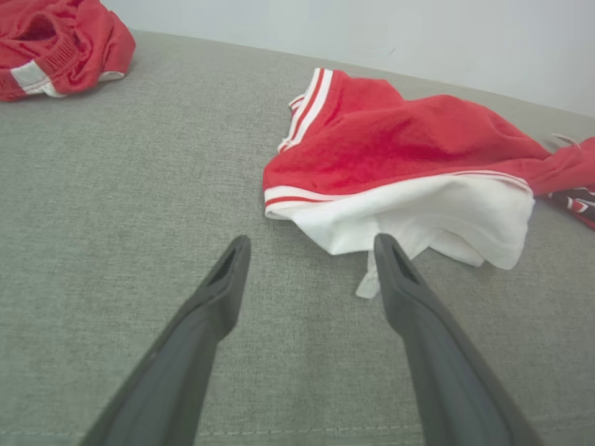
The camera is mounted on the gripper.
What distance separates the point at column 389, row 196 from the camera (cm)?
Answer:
16.0 cm.
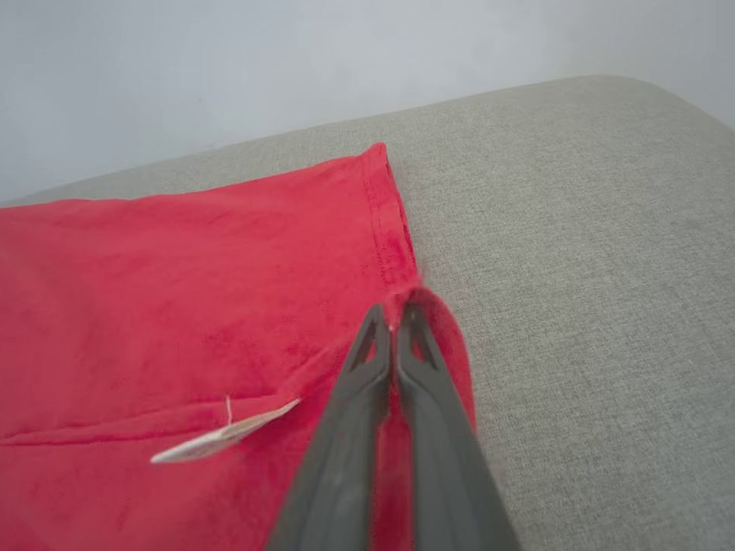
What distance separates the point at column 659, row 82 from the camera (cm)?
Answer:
51.5 cm.
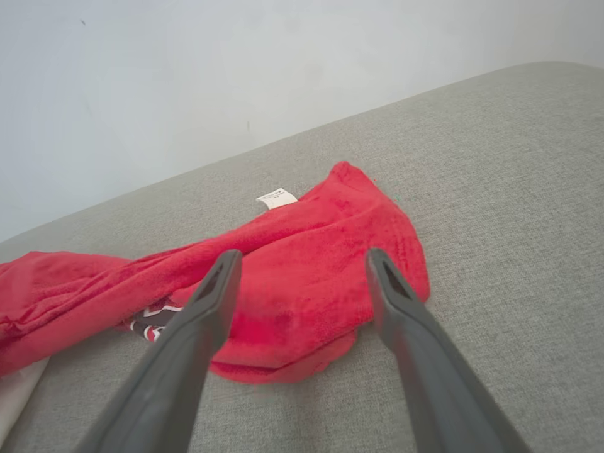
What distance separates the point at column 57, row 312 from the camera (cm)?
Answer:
18.3 cm.
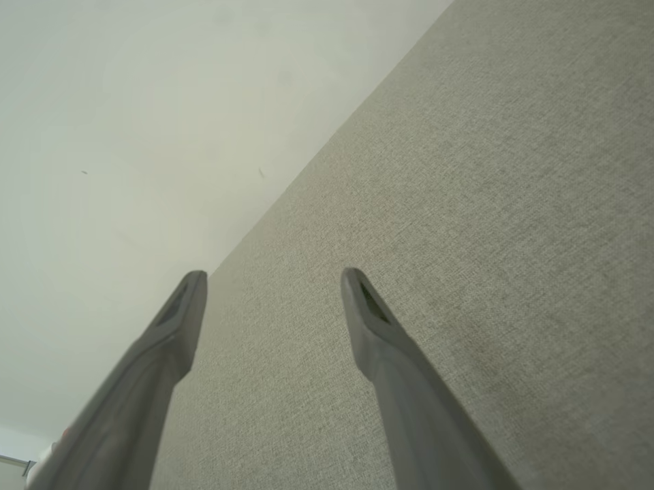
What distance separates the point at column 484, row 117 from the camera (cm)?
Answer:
22.8 cm.
